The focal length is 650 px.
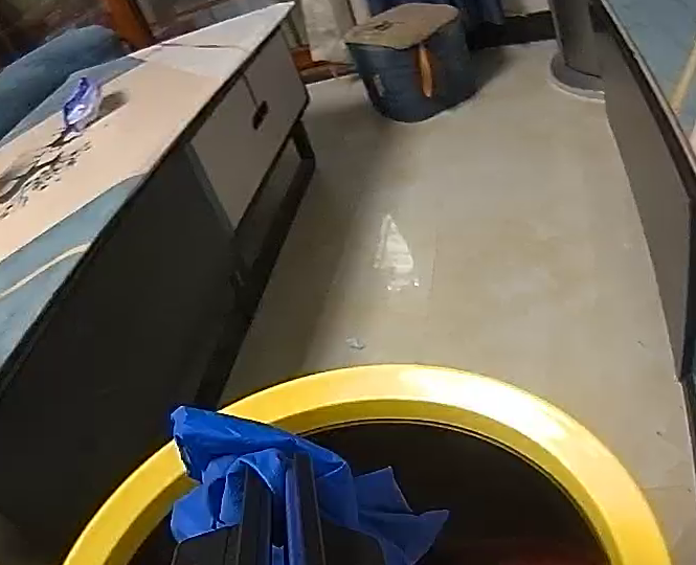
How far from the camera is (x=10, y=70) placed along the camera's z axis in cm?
186.9

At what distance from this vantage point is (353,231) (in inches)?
53.76

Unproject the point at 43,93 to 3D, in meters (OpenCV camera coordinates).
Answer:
(-0.909, -0.596, 1.756)

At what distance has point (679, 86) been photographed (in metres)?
0.603

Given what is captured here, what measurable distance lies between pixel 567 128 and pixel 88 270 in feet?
3.743

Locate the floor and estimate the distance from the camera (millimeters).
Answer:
(476,232), 1239 millimeters

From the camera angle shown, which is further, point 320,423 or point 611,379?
point 611,379

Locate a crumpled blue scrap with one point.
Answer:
(225, 478)

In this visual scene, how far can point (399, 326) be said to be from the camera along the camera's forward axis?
109.9 cm

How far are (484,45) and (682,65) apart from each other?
1.314 meters

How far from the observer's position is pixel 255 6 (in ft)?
7.300

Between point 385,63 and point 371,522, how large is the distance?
5.168ft

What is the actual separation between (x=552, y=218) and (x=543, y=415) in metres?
1.006

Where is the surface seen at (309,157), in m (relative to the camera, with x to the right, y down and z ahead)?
(-0.094, -0.317, 1.615)

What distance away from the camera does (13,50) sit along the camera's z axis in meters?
2.442

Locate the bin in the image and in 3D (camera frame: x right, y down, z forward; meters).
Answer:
(644, 536), at (0.112, 0.090, 0.207)

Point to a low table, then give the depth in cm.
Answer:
(162, 128), 99.9 cm

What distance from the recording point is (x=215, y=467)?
5.17 inches

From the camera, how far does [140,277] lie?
86.2 centimetres

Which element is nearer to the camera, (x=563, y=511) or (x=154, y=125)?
(x=563, y=511)

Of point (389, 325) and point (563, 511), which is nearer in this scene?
point (563, 511)
